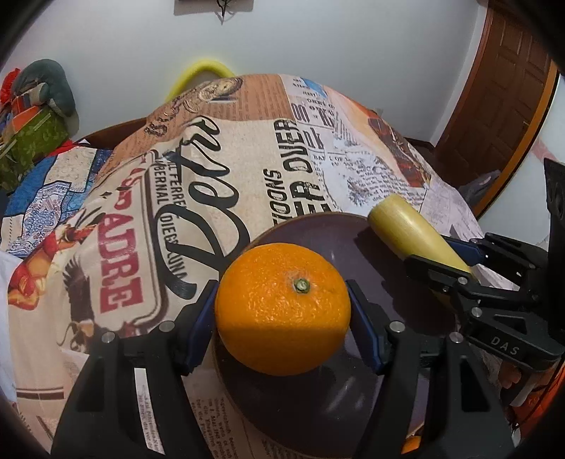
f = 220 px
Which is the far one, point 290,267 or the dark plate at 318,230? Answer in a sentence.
Of point 290,267 and the dark plate at 318,230, the more remote from the camera is the dark plate at 318,230.
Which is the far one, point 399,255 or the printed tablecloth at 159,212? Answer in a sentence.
Of point 399,255 and the printed tablecloth at 159,212, the more remote from the camera is the printed tablecloth at 159,212.
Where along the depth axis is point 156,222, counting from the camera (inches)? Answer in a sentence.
The estimated depth of point 156,222 from the camera is 7 in.
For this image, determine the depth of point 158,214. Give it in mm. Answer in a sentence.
Along the camera's viewing axis, point 158,214 is 186 mm out.
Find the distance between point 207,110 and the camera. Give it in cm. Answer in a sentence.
Relative to the camera, point 207,110 sits at a depth of 31 cm.
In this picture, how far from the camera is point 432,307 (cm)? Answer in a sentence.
In this image, the depth of point 432,307 is roughly 15 cm.
